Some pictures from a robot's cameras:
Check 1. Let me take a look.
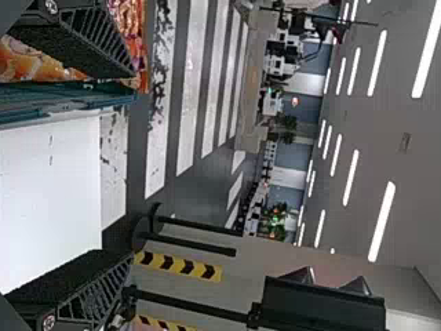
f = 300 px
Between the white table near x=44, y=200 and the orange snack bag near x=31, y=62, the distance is twenty-seven centimetres.
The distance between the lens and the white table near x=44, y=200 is fifty-six centimetres.
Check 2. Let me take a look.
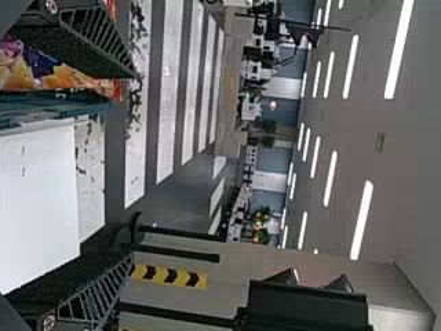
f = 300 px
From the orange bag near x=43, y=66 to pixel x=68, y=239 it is forty-three centimetres.
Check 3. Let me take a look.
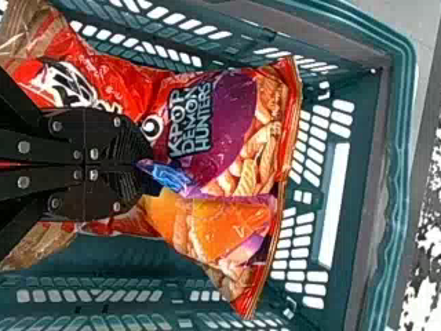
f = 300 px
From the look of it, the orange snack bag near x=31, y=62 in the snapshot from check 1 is thirty-nine centimetres from the camera.
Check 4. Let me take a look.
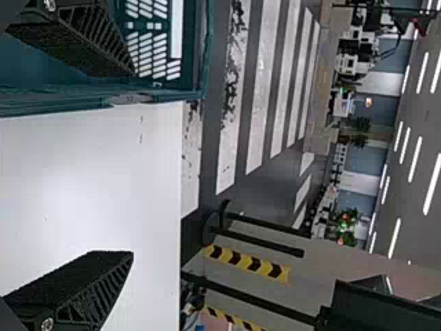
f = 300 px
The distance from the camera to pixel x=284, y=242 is three hundred nine centimetres.
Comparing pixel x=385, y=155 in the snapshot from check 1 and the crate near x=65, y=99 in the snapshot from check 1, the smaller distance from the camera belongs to the crate near x=65, y=99 in the snapshot from check 1.
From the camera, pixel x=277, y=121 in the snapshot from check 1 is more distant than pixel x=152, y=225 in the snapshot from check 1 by one thousand one hundred fifty-four centimetres.
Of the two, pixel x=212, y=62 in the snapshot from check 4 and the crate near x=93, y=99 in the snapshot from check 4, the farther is pixel x=212, y=62 in the snapshot from check 4.
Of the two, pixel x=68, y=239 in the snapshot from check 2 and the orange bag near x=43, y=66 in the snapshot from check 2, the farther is pixel x=68, y=239 in the snapshot from check 2.
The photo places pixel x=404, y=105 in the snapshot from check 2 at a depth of three hundred twenty-nine centimetres.
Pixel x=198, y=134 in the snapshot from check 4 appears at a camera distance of two hundred thirty-one centimetres.
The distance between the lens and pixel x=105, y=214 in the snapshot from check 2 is two hundred forty centimetres.
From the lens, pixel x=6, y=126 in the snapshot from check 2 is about thirty-two centimetres away.
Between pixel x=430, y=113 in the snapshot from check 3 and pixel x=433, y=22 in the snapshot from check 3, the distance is forty-three centimetres.
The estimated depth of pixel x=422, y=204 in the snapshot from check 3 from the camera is one hundred thirty-nine centimetres.
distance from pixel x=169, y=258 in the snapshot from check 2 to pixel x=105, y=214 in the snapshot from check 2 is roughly seventy-eight centimetres
